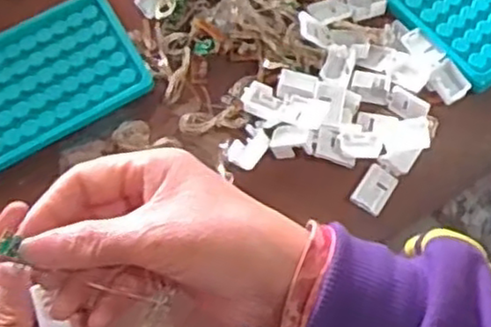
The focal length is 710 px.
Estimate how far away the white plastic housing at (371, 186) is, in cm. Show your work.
Opposite edges: (387, 170), (361, 210)
True size: about 2.9 cm
Size in pixels = sqrt((387 - 361)^2 + (210 - 170)^2) = 48 px
Depth = focal length * true size / size in pixels = 710 * 2.9 / 48 = 42.9 cm
